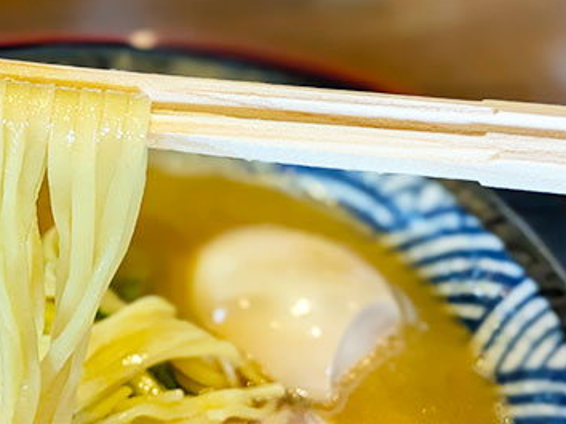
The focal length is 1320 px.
**Question:** What width must the gripper clear to close on the soft boiled egg near x=294, y=304 (mm)? No need to be exact.
**Answer:** 45 mm

